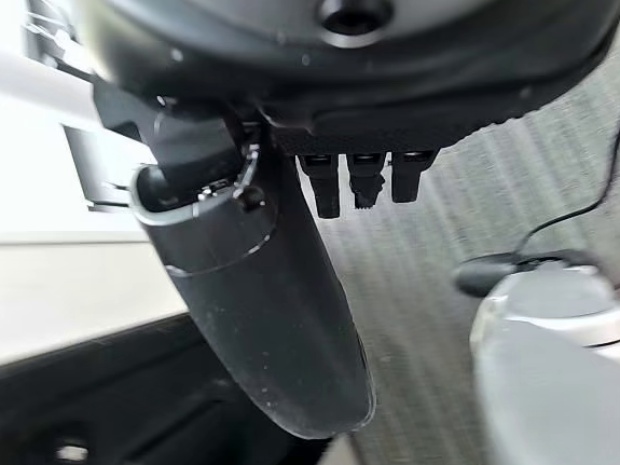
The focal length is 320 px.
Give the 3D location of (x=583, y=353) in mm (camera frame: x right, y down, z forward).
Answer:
(142, 62, 161)

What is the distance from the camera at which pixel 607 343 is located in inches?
8.50

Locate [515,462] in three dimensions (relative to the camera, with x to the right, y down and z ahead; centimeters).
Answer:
(7.7, 8.6, 11.7)

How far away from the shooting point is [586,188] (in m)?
0.517

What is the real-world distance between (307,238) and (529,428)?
130 mm

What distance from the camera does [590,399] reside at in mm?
130

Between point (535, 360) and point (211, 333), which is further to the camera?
point (535, 360)

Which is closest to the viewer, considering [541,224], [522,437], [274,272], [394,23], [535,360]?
[394,23]

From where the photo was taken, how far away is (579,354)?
0.532ft

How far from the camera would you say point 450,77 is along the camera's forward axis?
0.049 metres

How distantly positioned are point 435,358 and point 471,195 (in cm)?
31.4

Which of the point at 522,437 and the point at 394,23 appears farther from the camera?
the point at 522,437

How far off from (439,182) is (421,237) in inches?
4.26

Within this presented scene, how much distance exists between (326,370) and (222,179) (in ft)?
0.193

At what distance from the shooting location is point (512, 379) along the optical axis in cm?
16.0

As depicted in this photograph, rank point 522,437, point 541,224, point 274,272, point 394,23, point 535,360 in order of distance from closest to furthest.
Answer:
point 394,23 < point 274,272 < point 522,437 < point 535,360 < point 541,224

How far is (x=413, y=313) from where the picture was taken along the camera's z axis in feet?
2.045

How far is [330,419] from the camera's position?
0.100 m

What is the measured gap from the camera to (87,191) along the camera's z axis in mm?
944

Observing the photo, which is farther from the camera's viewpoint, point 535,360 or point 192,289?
point 535,360

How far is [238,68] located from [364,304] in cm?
65.0

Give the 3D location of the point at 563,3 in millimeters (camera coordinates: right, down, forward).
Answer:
(34, -31, 44)

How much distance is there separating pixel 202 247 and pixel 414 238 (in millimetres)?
602
